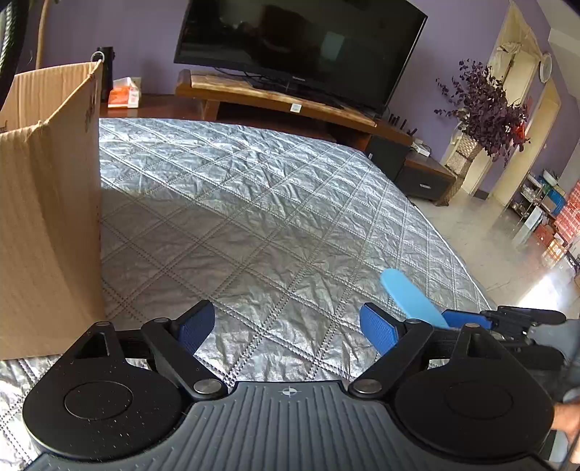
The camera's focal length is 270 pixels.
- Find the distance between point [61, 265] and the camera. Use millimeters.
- 90 mm.
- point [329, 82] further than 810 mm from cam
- Yes.
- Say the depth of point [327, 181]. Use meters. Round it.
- 0.44 m.
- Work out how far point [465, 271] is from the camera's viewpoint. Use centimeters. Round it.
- 37 cm.
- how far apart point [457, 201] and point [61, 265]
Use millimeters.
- 2439 mm.
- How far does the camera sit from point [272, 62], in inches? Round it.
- 35 in.
